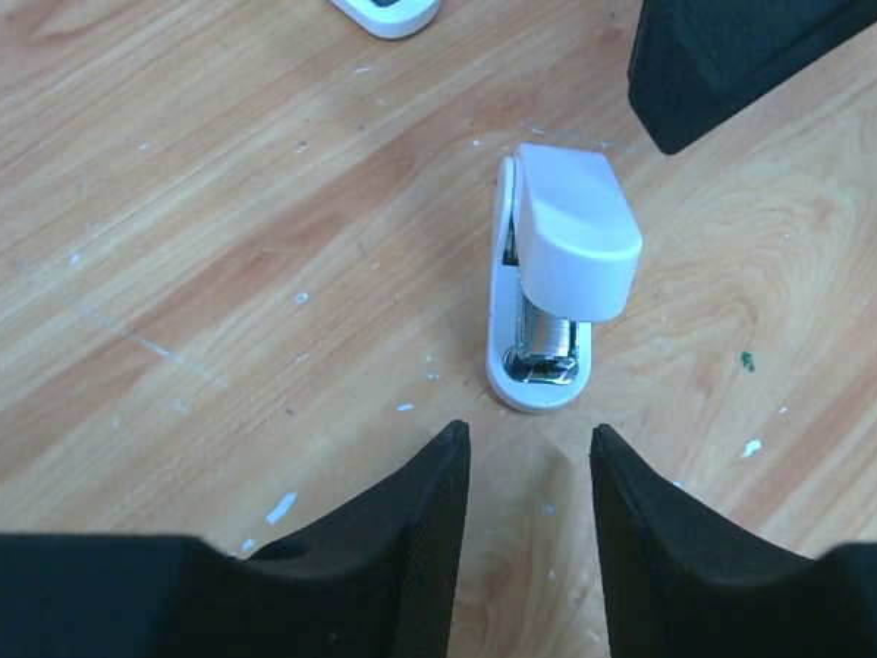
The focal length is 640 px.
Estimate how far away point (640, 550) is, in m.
0.084
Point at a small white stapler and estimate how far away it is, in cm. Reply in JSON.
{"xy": [565, 249], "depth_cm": 11.8}
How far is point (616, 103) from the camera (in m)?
0.202
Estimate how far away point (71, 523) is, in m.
0.143
